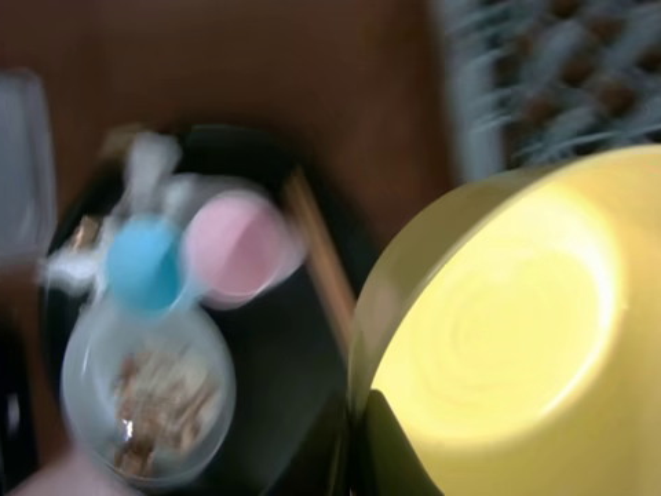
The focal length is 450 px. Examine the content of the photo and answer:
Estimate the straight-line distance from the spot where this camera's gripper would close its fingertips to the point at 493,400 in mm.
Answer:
60

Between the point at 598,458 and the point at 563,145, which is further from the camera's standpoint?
the point at 563,145

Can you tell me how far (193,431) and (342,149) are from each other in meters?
0.30

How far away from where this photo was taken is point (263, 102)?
0.42 m

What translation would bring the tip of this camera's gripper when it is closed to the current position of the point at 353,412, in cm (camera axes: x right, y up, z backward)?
(0.0, 0.3, 0.9)

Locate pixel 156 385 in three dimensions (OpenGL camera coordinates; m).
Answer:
(-0.163, -0.129, -0.428)

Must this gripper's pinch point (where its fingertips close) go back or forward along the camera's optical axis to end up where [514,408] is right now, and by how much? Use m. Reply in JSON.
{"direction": "forward", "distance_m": 0.040}

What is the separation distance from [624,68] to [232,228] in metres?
0.32

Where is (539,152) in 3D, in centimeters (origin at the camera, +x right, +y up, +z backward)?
(16.2, 7.4, -33.8)

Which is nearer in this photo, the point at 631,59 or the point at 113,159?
the point at 631,59

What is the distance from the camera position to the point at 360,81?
39.4 centimetres

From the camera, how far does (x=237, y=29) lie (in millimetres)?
426

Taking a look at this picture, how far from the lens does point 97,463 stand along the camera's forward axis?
17.54 inches

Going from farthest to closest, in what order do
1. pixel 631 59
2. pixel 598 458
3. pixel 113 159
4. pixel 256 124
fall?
pixel 113 159, pixel 256 124, pixel 631 59, pixel 598 458

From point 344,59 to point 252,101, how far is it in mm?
94

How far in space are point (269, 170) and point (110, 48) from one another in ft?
0.73

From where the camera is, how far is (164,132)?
44.7 centimetres

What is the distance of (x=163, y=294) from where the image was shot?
0.35 meters

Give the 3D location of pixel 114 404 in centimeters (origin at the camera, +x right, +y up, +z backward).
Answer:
(-21.3, -15.5, -45.2)

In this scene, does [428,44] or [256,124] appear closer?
[428,44]

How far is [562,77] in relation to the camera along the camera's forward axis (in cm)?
33.7

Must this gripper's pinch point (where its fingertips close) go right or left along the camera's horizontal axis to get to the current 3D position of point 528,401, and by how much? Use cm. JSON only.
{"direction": "right", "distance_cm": 5.7}

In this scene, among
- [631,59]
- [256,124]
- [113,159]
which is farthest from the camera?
[113,159]

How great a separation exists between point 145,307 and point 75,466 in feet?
0.82

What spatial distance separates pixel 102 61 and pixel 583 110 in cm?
45.7

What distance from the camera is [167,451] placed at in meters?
0.43

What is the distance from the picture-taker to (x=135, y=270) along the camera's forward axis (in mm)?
358
